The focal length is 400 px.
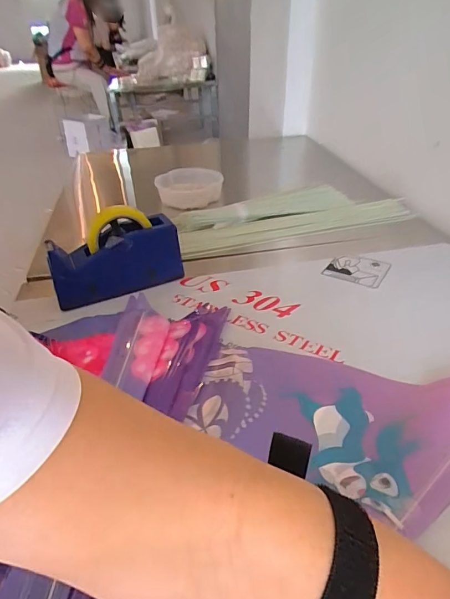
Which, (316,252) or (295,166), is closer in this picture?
(316,252)

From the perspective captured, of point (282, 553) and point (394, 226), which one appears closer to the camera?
point (282, 553)

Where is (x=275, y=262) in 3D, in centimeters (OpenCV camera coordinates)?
(9.1, -6.7, 72.7)

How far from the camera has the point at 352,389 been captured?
18.51 inches

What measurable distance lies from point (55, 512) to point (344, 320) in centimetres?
49.0

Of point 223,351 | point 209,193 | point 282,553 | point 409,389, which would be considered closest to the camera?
point 282,553

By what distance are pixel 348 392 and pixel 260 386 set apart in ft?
0.339

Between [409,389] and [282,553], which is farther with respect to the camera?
[409,389]

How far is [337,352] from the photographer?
51.7 centimetres

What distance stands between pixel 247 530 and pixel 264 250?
63.3 centimetres

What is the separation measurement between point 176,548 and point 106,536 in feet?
0.093

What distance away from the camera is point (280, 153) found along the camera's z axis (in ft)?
4.683

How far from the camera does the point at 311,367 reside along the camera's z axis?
0.500 metres

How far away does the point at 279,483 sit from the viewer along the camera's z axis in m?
0.173

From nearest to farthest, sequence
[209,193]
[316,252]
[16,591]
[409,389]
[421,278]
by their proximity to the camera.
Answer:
[16,591]
[409,389]
[421,278]
[316,252]
[209,193]

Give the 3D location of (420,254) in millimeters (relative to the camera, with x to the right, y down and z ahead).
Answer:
(346, -79, 716)

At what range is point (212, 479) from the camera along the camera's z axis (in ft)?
0.521

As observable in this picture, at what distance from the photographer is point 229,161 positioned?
1.460 metres

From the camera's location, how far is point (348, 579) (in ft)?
0.499

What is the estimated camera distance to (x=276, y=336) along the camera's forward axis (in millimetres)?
551

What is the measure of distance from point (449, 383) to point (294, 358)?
17.4 centimetres

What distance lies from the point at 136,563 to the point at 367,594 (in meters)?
0.088

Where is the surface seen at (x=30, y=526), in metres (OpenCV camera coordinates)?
(-0.062, 0.072, 0.128)
